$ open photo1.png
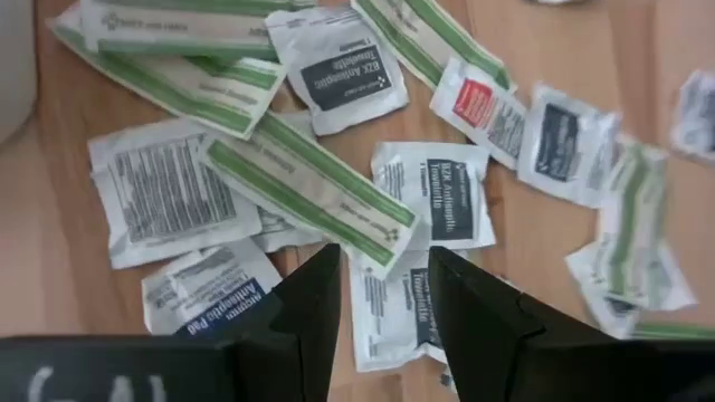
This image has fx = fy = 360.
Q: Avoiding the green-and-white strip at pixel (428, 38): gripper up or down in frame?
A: Down.
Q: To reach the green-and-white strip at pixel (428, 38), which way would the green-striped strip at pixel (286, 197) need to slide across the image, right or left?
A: Right.
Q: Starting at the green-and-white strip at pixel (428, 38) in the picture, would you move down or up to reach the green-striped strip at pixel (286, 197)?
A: Down.
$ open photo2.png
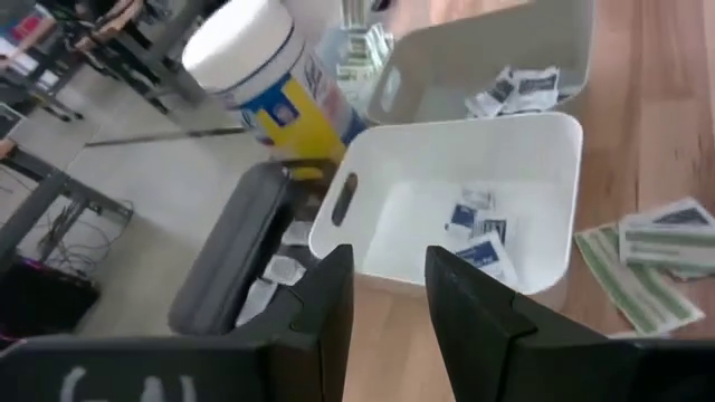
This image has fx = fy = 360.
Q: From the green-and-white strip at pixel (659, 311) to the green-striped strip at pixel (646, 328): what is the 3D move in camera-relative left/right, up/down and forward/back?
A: 0.4 inches to the left, 0.4 inches down and 0.1 inches back.
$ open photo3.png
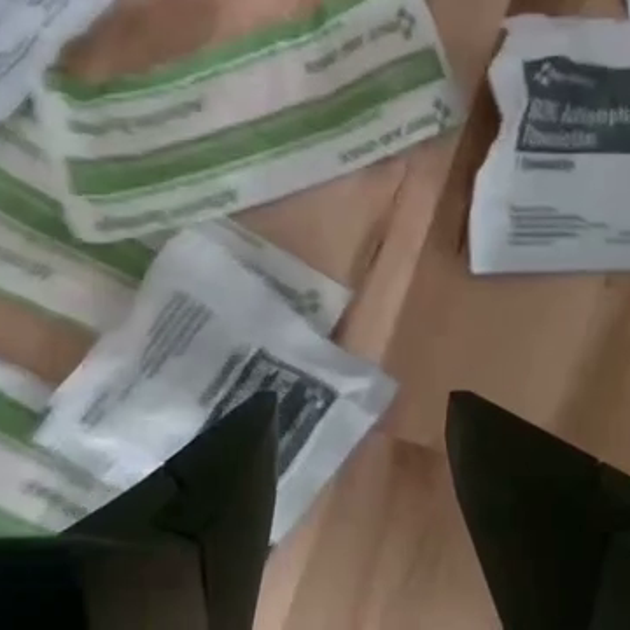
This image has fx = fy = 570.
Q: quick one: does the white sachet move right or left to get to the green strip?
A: Left.
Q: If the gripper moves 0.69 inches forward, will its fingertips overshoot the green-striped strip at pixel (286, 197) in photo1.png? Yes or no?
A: No.
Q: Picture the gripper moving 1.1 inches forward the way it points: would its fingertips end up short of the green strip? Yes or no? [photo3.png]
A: No.
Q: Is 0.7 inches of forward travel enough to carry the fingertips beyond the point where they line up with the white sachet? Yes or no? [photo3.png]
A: No.
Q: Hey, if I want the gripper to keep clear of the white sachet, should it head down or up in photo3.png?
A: Down.
